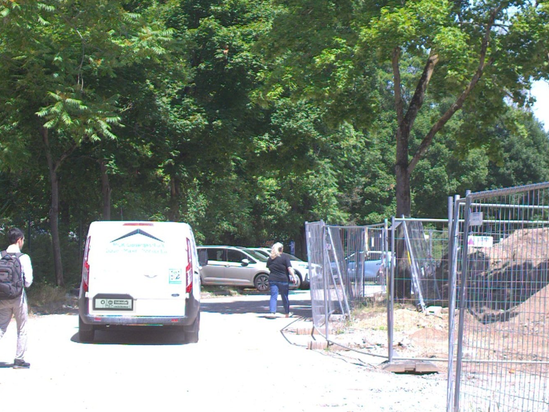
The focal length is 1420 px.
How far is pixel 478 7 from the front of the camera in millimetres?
33911

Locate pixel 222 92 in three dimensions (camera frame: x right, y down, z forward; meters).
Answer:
(-1.66, -3.61, 45.35)

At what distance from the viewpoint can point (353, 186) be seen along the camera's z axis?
6656 cm

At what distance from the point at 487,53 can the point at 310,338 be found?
11661 mm

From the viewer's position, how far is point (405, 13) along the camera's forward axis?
91.8 ft

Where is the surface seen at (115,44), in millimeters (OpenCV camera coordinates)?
(-3323, -3367, 29594)

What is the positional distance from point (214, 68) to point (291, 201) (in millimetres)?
20809

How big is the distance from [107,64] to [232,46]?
35.8 feet

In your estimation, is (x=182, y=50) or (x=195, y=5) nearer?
(x=182, y=50)

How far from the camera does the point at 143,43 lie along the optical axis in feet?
104

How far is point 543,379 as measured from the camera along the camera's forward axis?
1822cm

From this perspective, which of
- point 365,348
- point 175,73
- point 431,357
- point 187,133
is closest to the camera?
point 431,357

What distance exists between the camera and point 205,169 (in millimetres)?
42015

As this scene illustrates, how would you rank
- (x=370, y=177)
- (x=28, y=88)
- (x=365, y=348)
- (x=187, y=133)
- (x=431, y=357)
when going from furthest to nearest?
(x=370, y=177), (x=187, y=133), (x=28, y=88), (x=365, y=348), (x=431, y=357)

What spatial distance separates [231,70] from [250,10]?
5.39 metres

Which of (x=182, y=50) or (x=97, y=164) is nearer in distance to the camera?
(x=182, y=50)

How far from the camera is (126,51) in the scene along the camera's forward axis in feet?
96.9

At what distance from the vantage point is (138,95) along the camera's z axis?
110 ft

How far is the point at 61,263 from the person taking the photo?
3681 centimetres

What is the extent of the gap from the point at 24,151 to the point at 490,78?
993cm

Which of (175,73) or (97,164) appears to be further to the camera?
(97,164)

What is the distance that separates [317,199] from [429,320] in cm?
3929

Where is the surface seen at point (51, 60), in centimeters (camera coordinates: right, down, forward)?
(-474, -309, 3013)
